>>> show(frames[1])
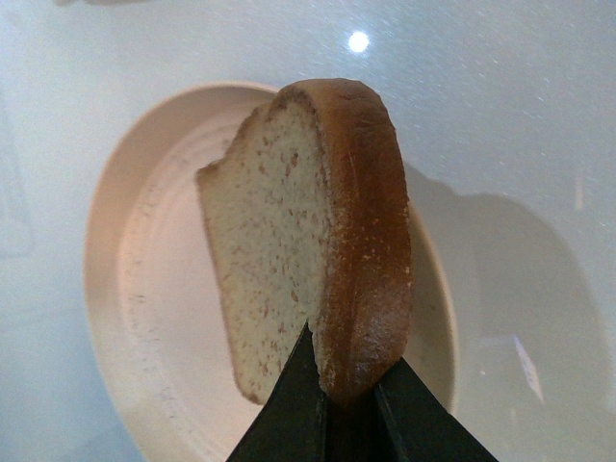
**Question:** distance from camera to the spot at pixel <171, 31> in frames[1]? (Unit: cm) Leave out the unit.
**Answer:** 22.9

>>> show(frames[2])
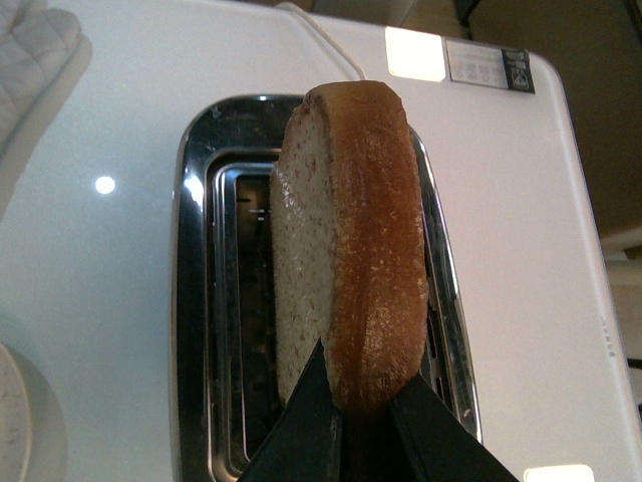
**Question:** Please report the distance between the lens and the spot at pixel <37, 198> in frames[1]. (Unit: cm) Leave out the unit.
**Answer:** 32.9

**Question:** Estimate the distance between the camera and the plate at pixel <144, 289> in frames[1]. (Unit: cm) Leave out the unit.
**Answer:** 24.5

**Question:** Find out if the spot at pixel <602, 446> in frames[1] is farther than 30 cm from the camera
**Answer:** no

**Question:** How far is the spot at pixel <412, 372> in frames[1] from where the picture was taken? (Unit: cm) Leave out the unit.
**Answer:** 7.6

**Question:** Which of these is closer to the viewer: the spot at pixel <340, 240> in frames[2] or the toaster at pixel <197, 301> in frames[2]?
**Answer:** spot at pixel <340, 240> in frames[2]

